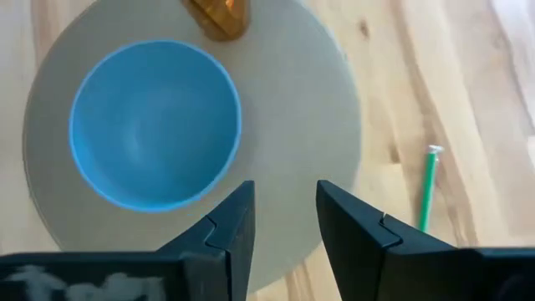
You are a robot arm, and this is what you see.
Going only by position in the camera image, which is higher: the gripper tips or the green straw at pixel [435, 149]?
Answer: The green straw at pixel [435, 149]
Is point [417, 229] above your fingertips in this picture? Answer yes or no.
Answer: No
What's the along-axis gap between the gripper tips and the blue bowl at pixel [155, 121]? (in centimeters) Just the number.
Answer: 18.5
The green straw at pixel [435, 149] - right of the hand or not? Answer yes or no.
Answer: Yes
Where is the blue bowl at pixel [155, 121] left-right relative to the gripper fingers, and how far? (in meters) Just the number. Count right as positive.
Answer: -0.129
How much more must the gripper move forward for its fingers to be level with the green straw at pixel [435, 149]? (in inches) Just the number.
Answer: 6.8
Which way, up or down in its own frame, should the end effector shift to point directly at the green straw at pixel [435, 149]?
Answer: down
